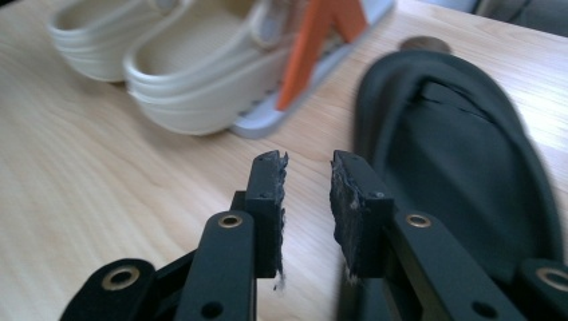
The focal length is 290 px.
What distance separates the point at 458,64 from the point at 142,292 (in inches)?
10.57

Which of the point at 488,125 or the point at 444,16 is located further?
the point at 444,16

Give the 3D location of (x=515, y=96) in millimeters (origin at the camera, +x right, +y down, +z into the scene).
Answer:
(189, -52, 234)

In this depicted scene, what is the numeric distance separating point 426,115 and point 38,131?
33.7 cm

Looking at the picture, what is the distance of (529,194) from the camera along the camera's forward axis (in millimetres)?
168

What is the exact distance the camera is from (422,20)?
311 mm

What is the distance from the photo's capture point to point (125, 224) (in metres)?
0.202

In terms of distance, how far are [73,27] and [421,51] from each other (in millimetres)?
318

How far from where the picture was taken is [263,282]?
17.0 cm

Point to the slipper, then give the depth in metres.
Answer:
[454,154], 0.190 metres

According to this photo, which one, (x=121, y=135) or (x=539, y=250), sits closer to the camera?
(x=539, y=250)

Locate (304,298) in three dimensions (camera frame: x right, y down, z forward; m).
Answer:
(0.012, 0.077, 0.162)

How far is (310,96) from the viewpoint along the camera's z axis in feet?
0.846

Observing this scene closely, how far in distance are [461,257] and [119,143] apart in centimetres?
26.1

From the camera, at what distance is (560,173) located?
19.0 cm

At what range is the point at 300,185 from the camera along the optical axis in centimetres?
20.6

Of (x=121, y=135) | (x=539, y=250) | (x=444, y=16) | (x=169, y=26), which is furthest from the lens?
(x=444, y=16)

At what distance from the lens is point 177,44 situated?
0.773ft
